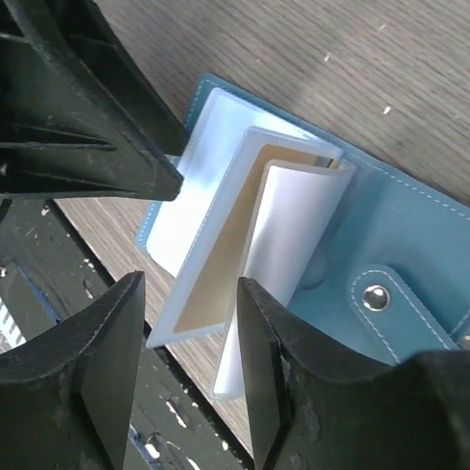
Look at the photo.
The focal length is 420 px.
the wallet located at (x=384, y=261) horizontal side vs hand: right
